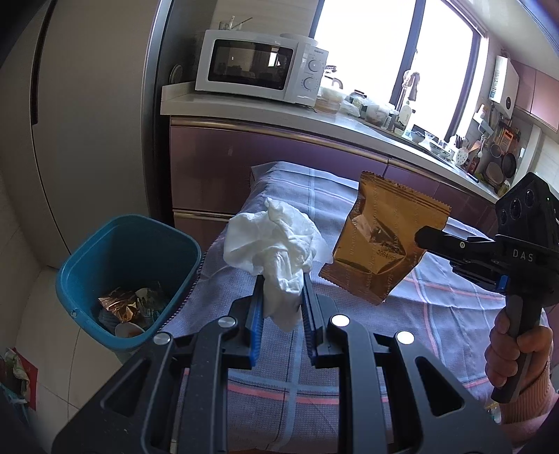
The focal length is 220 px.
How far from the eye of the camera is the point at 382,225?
0.571 feet

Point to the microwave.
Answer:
(259, 66)

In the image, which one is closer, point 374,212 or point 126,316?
point 374,212

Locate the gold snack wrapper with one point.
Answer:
[381,241]

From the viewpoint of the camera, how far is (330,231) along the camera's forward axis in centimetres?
29.1

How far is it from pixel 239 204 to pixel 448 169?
2.938 ft

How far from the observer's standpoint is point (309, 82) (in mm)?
658

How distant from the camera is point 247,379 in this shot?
12.8 centimetres

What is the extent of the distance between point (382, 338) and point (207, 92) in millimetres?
884

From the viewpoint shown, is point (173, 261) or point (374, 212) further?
point (173, 261)

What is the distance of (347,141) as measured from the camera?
0.622 meters

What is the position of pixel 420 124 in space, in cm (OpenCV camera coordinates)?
(106.7, -78.4, 127.1)

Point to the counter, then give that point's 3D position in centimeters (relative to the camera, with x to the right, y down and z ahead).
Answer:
(245, 105), at (-10.4, -34.0, 53.4)

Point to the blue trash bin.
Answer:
[87, 251]

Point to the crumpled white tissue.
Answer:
(276, 244)

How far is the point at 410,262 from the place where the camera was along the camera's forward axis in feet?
0.532

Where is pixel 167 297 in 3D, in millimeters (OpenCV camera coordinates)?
(-226, 141, 363)

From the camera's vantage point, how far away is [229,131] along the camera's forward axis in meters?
0.551

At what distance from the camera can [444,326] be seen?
7.76 inches

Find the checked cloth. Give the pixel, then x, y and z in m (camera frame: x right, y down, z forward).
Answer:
[323, 384], at (0.033, 0.128, 0.136)

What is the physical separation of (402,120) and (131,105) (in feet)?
4.326

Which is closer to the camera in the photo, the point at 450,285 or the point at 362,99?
the point at 450,285

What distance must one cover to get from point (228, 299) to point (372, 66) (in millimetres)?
1472
